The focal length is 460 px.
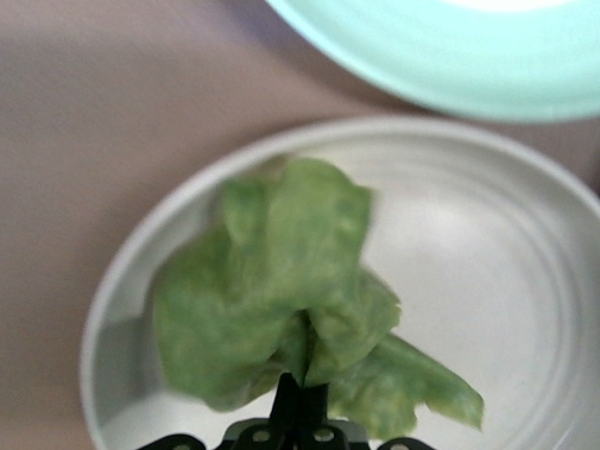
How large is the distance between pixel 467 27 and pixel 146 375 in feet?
0.516

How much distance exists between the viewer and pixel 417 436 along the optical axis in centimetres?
18.6

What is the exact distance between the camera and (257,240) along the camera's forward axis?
130 mm

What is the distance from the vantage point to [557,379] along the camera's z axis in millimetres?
175

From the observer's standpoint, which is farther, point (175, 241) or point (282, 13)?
point (175, 241)

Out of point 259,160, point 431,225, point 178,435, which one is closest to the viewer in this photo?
point 178,435

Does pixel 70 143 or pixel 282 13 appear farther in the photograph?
pixel 70 143

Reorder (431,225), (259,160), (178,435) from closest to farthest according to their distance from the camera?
(178,435)
(259,160)
(431,225)

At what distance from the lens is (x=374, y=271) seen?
16.4 centimetres

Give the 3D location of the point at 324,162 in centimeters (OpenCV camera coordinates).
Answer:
(0.8, -1.8, 13.6)

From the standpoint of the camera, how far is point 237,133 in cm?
15.2

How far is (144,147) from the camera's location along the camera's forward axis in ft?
0.504

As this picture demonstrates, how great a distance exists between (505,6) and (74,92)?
13.2 centimetres

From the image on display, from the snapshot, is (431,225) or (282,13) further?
(431,225)

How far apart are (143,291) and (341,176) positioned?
0.076 meters

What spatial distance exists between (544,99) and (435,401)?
0.106 meters

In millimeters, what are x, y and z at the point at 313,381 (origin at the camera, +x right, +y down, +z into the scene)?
(4, 50, 144)

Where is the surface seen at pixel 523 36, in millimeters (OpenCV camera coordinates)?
(66, -56, 132)

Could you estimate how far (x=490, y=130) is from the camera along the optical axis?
0.498 feet

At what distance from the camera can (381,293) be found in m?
0.143

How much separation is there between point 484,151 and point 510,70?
24 mm

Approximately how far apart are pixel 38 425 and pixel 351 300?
148 mm

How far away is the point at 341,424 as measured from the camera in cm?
12.9
